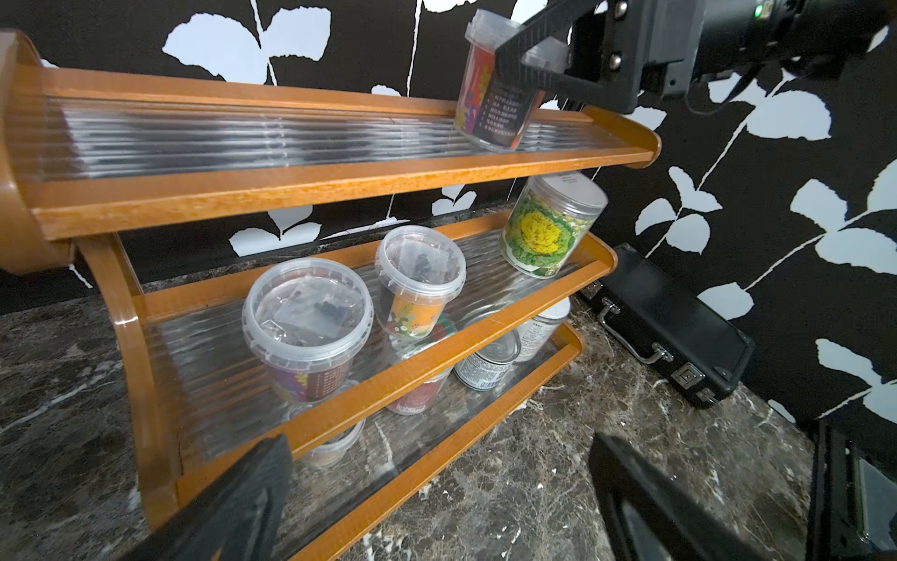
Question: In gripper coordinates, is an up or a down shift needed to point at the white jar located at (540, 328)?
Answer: down

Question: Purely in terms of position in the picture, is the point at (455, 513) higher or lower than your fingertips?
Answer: lower

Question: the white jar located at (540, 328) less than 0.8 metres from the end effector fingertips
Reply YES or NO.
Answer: YES

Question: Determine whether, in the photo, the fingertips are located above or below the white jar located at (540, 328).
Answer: below

